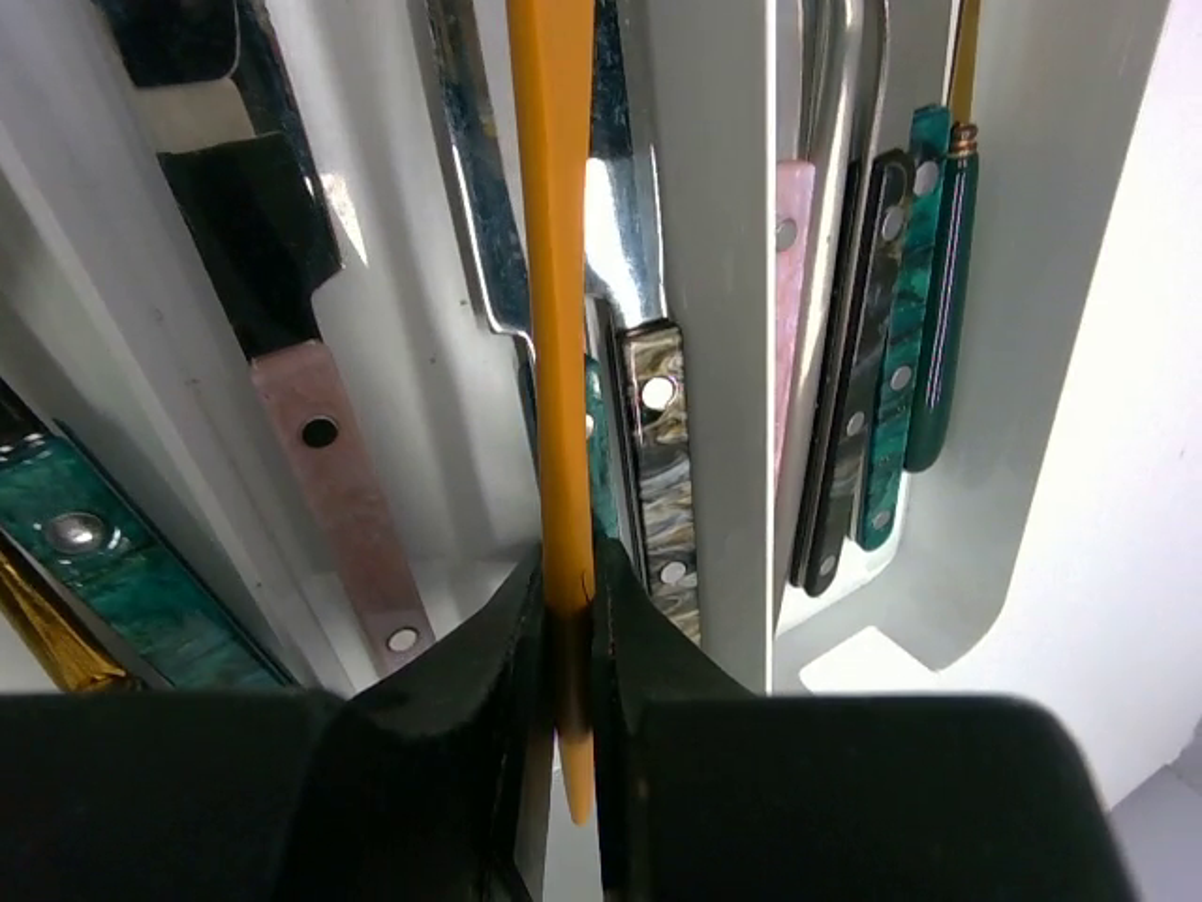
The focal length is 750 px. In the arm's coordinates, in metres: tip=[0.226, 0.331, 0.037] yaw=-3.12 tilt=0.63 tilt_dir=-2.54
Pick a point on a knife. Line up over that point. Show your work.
Knife: pixel (64, 512)
Going straight down, the gripper lands at: (570, 543)
Error right in the picture ~ -0.075 m
Error up in the picture ~ 0.041 m
Picture right, in the arm's axes = (cos(yaw), sin(yaw)) = (cos(-3.12), sin(-3.12)) = (-1.000, -0.022)
Picture up, in the arm's axes = (-sin(yaw), cos(yaw)) = (0.022, -1.000)
Move = error right * picture right + error up * picture up = -0.075 * (-1.000, -0.022) + 0.041 * (0.022, -1.000) = (0.076, -0.039) m
Target = tip + move = (0.226, 0.331) + (0.076, -0.039) = (0.302, 0.292) m
Length of the move = sqrt(0.076**2 + (-0.039)**2) = 0.085 m
Lined up before moving (within 0.02 m)? 0.085 >= 0.02, so no
